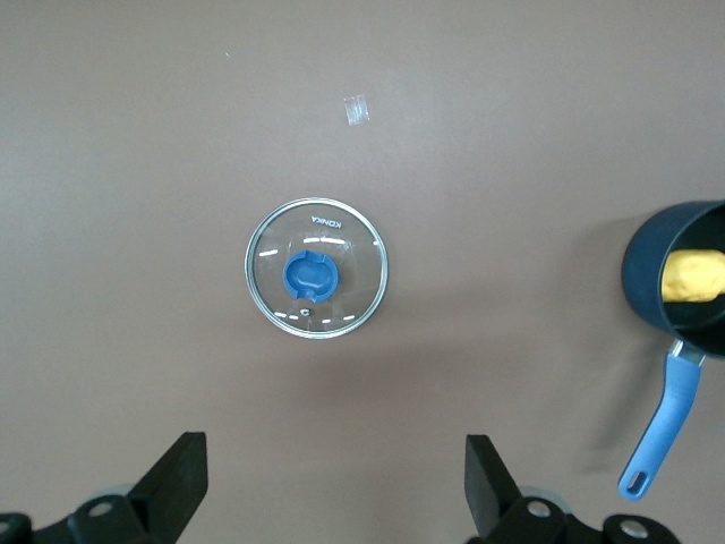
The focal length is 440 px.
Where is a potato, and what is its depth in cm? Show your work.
Position in the image: (693, 275)
Opposite edges: (692, 249), (692, 302)
Span in pixels = 302 − 249 = 53 px
Real span ≈ 5.8 cm
Distance from the camera = focal length × real span ÷ span in pixels = 440 × 5.8 ÷ 53 = 48.2 cm
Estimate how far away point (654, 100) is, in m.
0.489
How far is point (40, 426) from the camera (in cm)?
57.8
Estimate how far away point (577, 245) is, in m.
0.518
